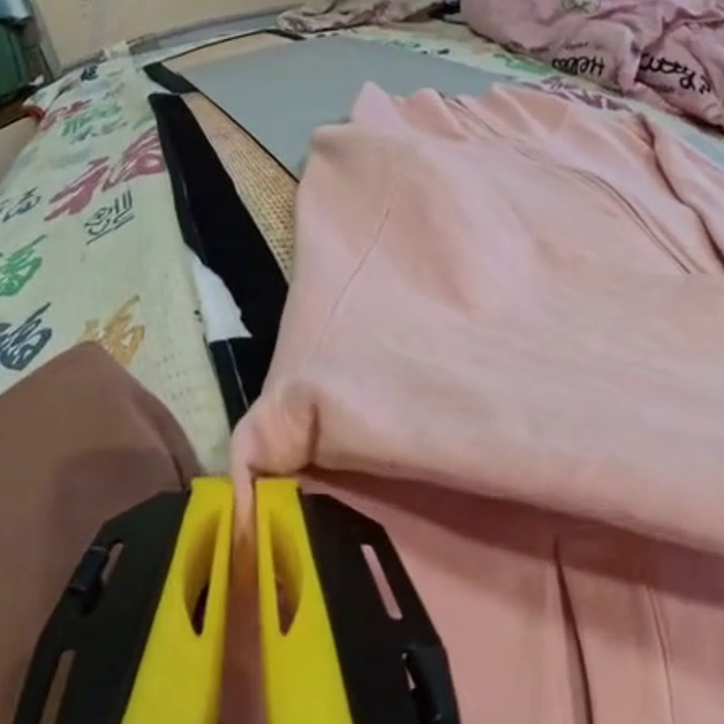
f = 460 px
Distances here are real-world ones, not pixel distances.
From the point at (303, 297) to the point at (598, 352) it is 219 millimeters.
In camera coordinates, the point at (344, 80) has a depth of 983 millimeters.
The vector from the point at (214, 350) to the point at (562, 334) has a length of 267 millimeters.
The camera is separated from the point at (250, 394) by 316 millimeters.
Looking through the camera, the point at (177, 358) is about 341 millimeters away.
